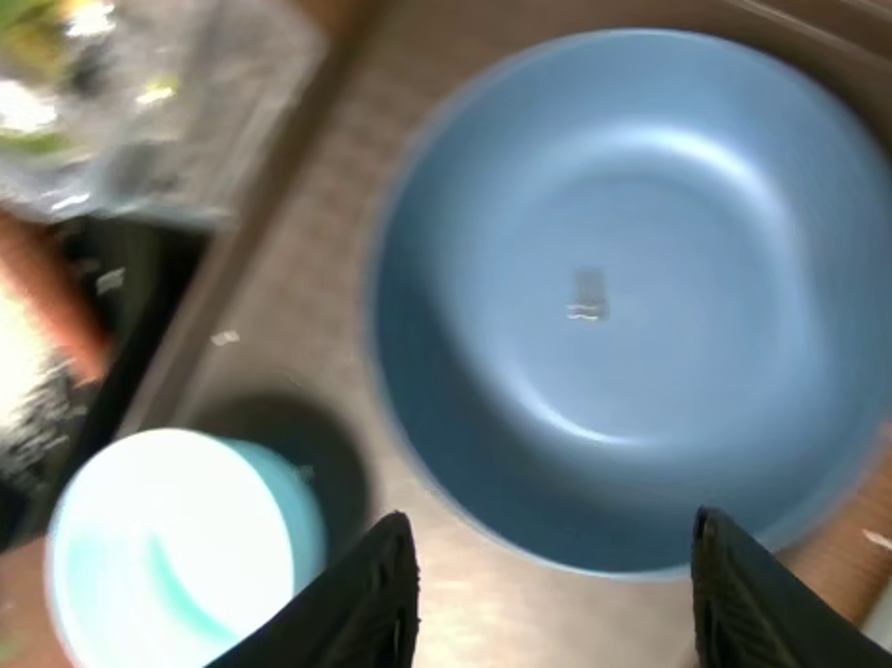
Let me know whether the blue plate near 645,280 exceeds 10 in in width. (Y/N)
N
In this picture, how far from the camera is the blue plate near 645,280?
10.7 in
